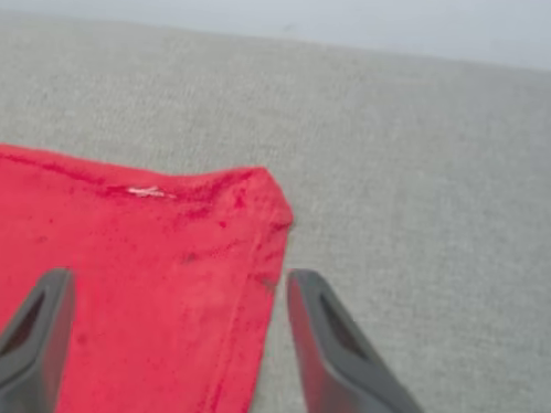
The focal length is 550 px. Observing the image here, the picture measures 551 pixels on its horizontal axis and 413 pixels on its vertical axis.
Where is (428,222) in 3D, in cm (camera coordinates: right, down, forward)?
(7.5, 0.9, 29.0)

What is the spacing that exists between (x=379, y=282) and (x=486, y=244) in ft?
0.20

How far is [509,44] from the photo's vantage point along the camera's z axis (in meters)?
0.60

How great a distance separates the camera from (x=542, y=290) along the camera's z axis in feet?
0.88

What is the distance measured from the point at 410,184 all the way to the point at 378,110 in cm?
6.8

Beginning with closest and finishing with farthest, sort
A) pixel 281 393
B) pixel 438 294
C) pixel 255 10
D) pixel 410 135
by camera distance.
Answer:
pixel 281 393, pixel 438 294, pixel 410 135, pixel 255 10

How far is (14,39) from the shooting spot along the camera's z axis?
0.40m

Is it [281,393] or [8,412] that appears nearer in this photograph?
[8,412]

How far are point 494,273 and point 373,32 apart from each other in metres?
0.40

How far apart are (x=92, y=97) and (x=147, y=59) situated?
6.1 cm

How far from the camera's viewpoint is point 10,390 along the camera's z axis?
7.1cm

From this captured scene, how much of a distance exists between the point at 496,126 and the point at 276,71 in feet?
0.47

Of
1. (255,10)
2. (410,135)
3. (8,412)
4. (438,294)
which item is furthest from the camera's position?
(255,10)

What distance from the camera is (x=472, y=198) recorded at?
307mm

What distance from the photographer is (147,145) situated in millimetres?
313

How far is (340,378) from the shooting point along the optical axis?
0.08 m

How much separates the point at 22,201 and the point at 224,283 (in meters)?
0.12

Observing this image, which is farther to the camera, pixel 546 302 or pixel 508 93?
pixel 508 93

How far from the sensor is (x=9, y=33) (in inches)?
16.14

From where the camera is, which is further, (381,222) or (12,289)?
(381,222)

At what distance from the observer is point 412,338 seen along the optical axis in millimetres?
243

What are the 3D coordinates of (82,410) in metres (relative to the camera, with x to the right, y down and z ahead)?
(-0.076, 0.080, 0.199)

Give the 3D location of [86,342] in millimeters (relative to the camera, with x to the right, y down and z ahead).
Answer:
(-80, 58, 218)
